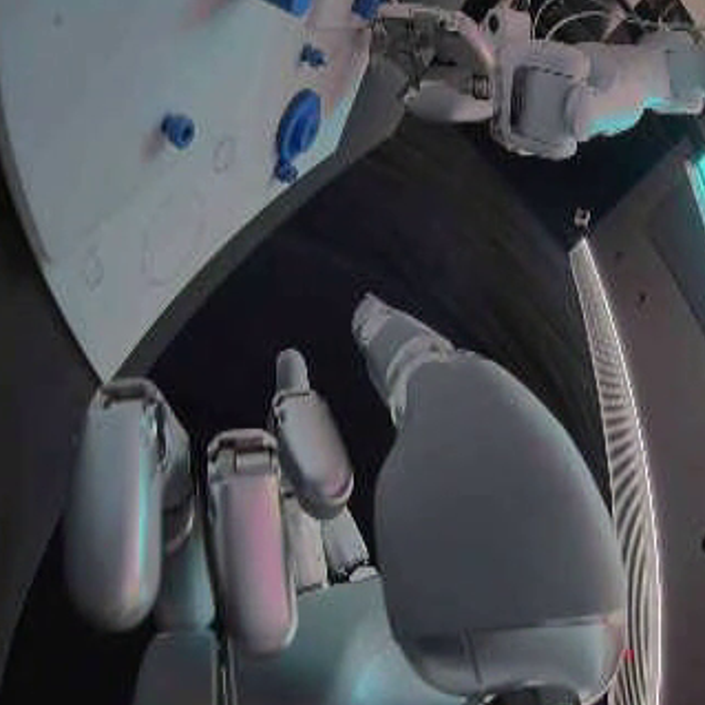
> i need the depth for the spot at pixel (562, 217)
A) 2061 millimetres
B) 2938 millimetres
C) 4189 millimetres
A)
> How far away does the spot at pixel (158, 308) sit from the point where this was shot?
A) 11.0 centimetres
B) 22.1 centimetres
B)
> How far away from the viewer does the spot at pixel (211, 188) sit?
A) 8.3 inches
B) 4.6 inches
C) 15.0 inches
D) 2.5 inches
A)
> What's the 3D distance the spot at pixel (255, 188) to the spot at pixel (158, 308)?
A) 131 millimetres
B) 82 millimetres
A)
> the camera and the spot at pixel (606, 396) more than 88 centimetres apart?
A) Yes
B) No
A)
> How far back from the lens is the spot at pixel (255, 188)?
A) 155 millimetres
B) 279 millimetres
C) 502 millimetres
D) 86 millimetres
B)
